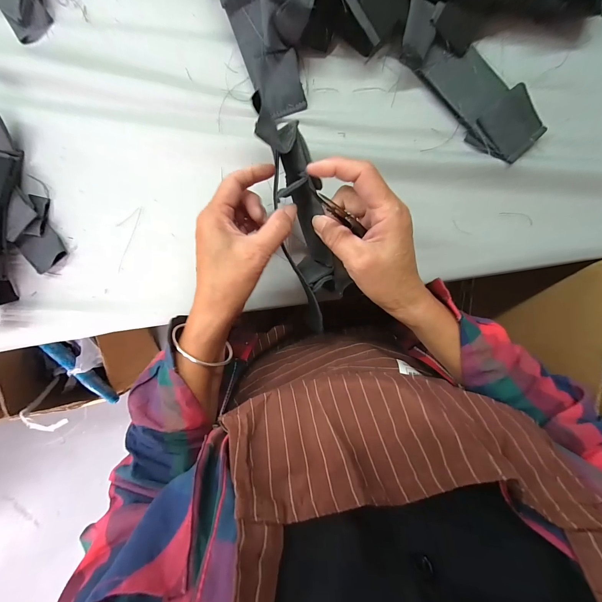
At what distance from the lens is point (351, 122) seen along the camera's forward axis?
29.7 cm

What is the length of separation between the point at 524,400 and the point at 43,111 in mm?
567

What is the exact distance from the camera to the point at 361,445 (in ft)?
0.622

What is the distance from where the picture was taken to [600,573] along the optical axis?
0.119 metres

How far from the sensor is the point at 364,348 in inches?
12.86

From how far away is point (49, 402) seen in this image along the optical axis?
97.9 cm

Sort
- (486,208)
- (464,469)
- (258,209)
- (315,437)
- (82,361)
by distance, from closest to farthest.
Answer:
(464,469) < (315,437) < (258,209) < (486,208) < (82,361)

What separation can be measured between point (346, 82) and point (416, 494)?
1.171 ft

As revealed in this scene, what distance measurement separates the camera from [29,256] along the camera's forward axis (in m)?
0.332

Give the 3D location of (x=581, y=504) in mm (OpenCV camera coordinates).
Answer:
(143, 104, 144)

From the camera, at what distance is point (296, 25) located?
0.262m

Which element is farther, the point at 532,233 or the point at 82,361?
the point at 82,361

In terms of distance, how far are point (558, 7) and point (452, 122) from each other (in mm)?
113

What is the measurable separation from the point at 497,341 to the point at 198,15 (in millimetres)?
436

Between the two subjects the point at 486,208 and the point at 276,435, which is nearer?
the point at 276,435

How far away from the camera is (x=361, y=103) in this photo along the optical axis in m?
0.294

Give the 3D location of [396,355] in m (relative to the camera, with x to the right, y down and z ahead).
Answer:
(0.111, 0.064, 0.331)

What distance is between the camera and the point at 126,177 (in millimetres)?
320

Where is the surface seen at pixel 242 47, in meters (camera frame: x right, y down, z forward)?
(-0.057, -0.245, 0.280)

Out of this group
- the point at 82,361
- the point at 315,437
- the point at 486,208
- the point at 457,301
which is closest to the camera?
the point at 315,437

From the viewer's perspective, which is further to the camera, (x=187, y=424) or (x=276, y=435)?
(x=187, y=424)

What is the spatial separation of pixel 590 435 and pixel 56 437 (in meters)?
1.798

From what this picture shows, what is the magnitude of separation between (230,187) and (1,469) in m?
1.939
